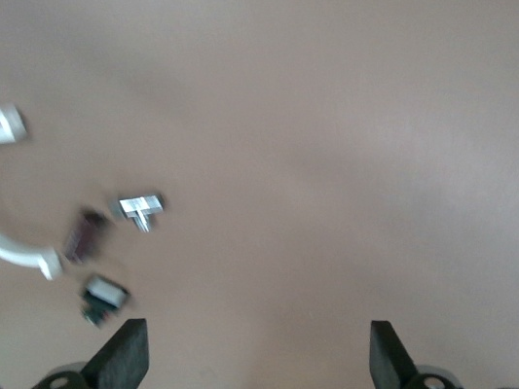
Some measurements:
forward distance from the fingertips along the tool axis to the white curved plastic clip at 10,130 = 246 mm
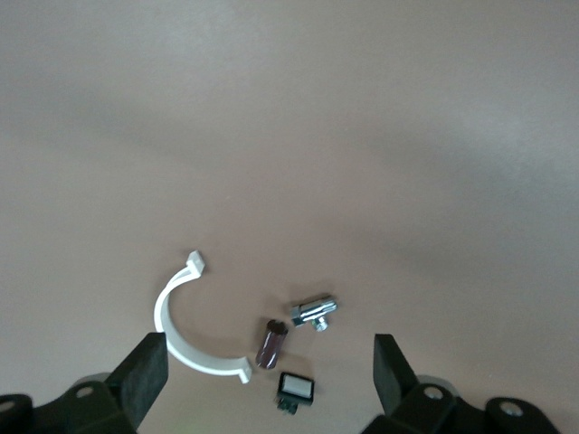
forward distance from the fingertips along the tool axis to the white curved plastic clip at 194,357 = 309 mm
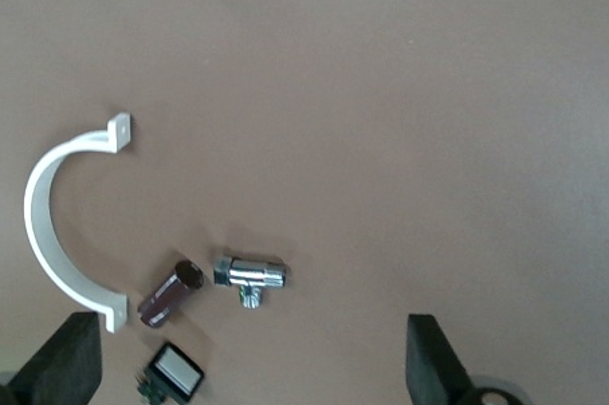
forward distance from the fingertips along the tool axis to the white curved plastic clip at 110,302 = 296 mm
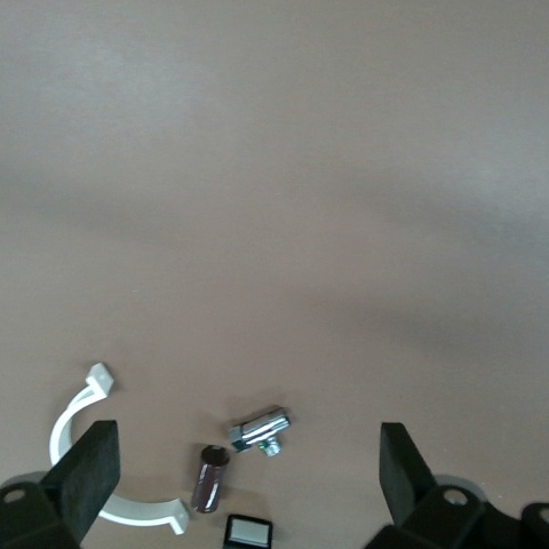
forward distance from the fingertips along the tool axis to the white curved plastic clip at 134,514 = 276 mm
